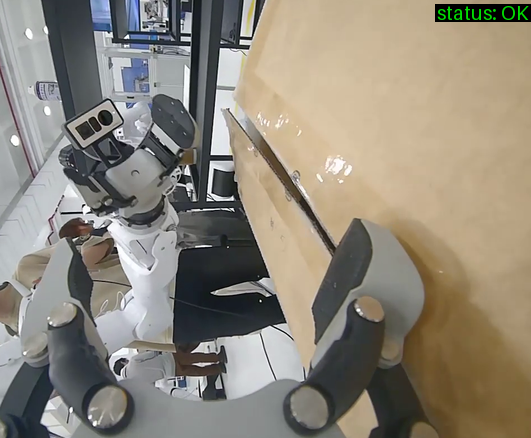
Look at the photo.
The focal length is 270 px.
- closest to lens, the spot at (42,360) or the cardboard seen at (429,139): the spot at (42,360)
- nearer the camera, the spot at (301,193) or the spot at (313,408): the spot at (313,408)
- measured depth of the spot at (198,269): 903 millimeters
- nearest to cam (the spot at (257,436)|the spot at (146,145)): the spot at (257,436)
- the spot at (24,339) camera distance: 67 millimeters
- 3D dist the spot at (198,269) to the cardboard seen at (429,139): 882 millimeters
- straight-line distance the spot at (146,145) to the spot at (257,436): 280 millimeters
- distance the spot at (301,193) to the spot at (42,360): 141 millimeters
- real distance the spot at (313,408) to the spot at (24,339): 79 millimeters
